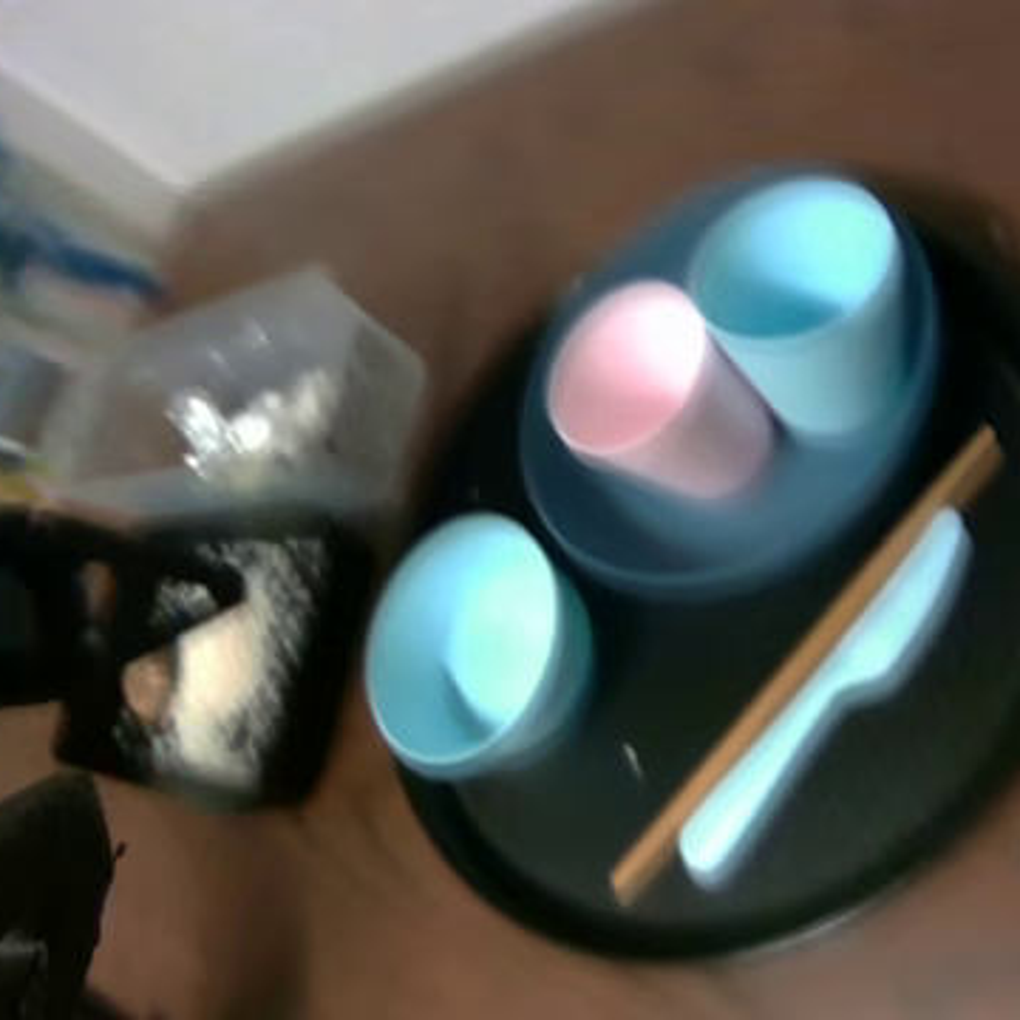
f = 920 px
Question: How big is the pink cup at [661, 415] along its longest side?
Answer: 9.8 centimeters.

Question: Can I get the width of the pink cup at [661, 415]?
Answer: 6.7 centimeters.

Question: I need to know which is nearer the camera, the wooden chopstick or the round tray at [534, 825].
Answer: The wooden chopstick.

Question: What's the camera's distance to the pink cup at [661, 415]?
Answer: 38.0 centimeters.

